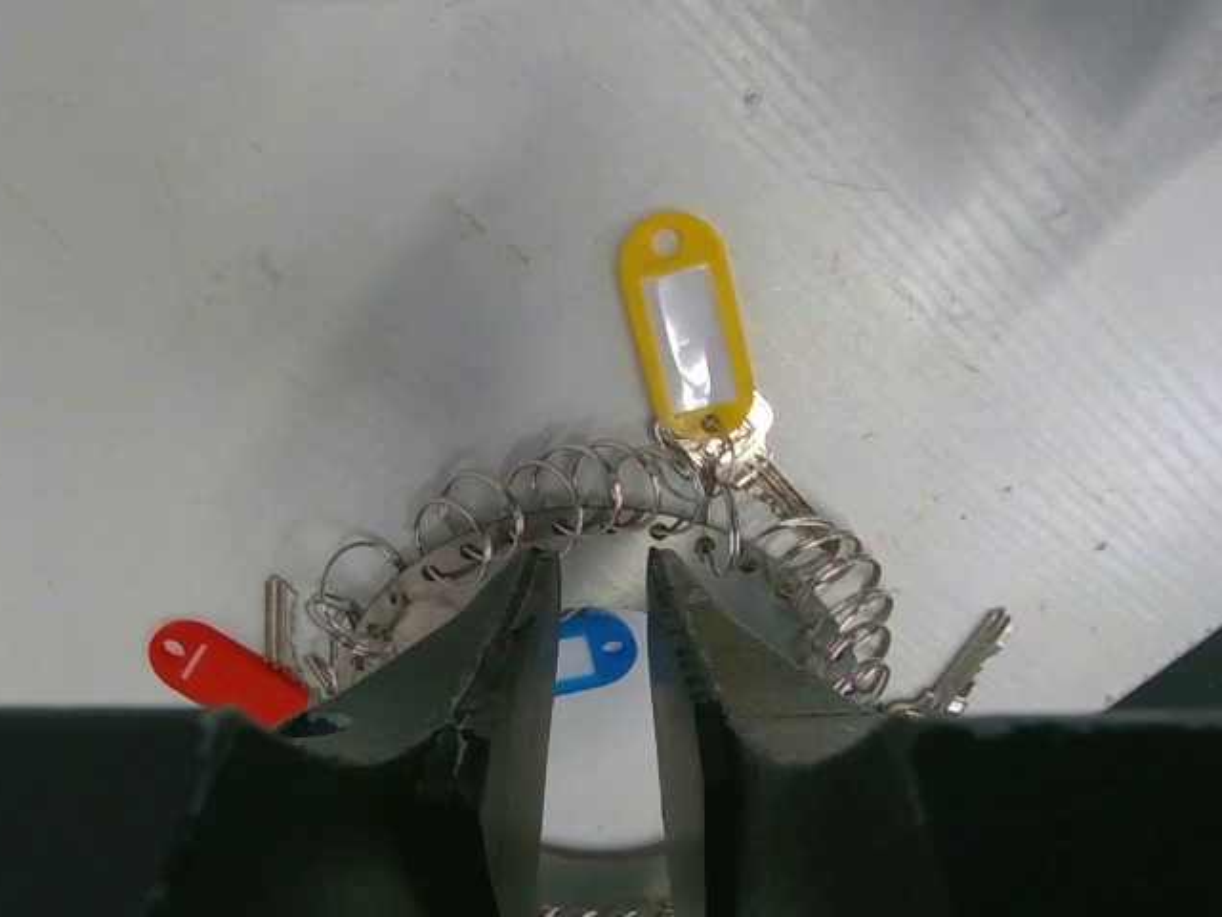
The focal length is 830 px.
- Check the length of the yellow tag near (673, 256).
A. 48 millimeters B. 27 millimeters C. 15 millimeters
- A.
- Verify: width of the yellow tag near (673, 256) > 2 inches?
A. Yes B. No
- B.
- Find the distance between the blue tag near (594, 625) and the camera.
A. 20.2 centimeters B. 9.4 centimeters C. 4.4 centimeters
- A.
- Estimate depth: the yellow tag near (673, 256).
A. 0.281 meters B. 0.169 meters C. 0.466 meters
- B.
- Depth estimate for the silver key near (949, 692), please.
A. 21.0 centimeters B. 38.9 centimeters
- A.
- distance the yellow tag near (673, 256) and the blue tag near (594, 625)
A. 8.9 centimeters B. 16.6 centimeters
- A.
